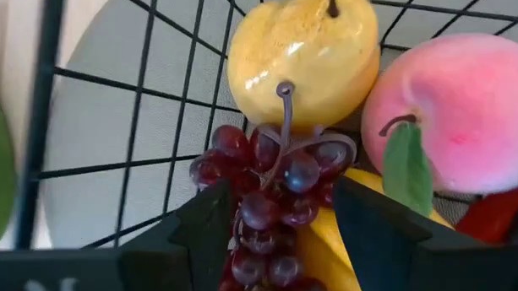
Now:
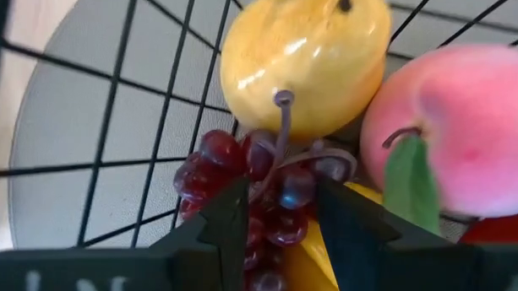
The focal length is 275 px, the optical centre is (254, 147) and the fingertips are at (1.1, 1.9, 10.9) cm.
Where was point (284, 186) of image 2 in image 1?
[291, 171]
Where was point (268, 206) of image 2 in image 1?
[279, 193]
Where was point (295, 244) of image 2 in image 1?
[306, 224]
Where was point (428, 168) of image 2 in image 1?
[423, 152]
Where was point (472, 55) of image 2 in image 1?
[458, 45]
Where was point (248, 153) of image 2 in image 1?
[258, 146]
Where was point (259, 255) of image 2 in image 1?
[275, 239]
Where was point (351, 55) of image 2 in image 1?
[343, 54]
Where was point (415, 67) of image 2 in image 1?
[406, 58]
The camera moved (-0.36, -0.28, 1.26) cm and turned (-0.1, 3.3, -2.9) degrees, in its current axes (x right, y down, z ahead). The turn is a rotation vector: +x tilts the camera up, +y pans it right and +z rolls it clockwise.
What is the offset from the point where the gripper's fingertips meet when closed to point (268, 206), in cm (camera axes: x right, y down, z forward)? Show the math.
Same point in image 1: (279, 193)
Lens distortion: small
Without the rotation = (279, 193) rotated by (0.1, -3.3, 2.9) degrees = (261, 193)
Disparity in y = 193 - 206 = -13 px
Pixels from centre = 193 - 147 = 46 px
Depth = (focal length * move down - pixels from centre * move ahead) / disparity = (275 * (-0.28) - 46 * 1.26) / (-13) = (-77 - 57.96) / (-13) = -134.96 / (-13) = 10.4 cm
Right of the camera = (x - centre x) * depth / focal length = (268 - 254) * 10.4 / 275 = 0.5 cm
Down from the camera = (y - centre y) * depth / focal length = (206 - 147) * 10.4 / 275 = 2.2 cm
From the fingertips = (right, down, depth) - fingertips = (0.5, 2.2, 10.4) - (1.1, 1.9, 10.9) = (-0.6, 0.3, -0.5) cm
Would the fingertips close on that exact spot? yes
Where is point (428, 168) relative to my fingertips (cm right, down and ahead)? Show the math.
Same point in image 1: (423, 152)
Lens distortion: small
Without the rotation = (423, 152) rotated by (0.1, -3.3, 2.9) degrees = (401, 159)
Disparity in x = 401 - 428 = -27 px
Pixels from centre = 401 - 254 = 147 px
Depth = (focal length * move right - pixels from centre * move ahead) / disparity = (275 * (-0.36) - 147 * 1.26) / (-27) = (-99 - 185.22) / (-27) = -284.22 / (-27) = 10.5 cm
Right of the camera = (x - centre x) * depth / focal length = (428 - 254) * 10.5 / 275 = 6.6 cm
Down from the camera = (y - centre y) * depth / focal length = (168 - 147) * 10.5 / 275 = 0.8 cm
From the fingertips = (right, down, depth) - fingertips = (6.6, 0.8, 10.5) - (1.1, 1.9, 10.9) = (5.5, -1.1, -0.4) cm
Would the fingertips close on that exact spot? no
